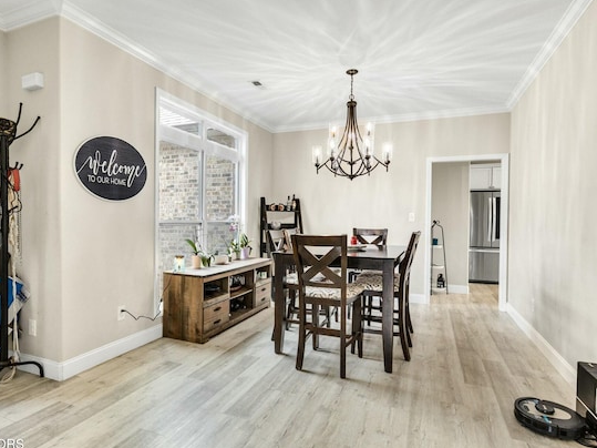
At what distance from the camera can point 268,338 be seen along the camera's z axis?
3.61 metres

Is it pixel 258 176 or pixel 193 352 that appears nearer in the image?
pixel 193 352

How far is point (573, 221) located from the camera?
2834 millimetres

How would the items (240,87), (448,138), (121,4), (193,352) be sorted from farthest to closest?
(448,138), (240,87), (193,352), (121,4)

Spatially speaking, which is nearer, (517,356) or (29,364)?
(29,364)

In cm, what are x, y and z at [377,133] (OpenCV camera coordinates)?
(114, -131, 559)

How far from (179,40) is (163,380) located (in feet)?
8.86

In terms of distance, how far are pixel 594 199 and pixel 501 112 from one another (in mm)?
3013

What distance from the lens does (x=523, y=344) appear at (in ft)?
11.9

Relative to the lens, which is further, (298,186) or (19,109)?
(298,186)

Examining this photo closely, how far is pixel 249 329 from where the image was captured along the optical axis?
3889mm

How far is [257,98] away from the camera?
4.61 metres

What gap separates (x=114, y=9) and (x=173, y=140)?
1.36 metres

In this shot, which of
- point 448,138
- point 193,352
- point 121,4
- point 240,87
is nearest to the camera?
point 121,4

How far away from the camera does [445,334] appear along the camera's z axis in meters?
3.89

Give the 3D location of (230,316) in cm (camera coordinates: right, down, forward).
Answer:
(-75, 102, 410)

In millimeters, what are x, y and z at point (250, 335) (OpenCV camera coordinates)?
(-477, 1105, 3705)

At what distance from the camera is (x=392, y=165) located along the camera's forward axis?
18.1ft

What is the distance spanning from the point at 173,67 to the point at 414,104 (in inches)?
118

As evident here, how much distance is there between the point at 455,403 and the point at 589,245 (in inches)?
52.5

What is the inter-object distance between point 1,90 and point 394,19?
3003mm

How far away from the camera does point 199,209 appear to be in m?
4.38

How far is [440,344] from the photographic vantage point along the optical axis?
11.7ft
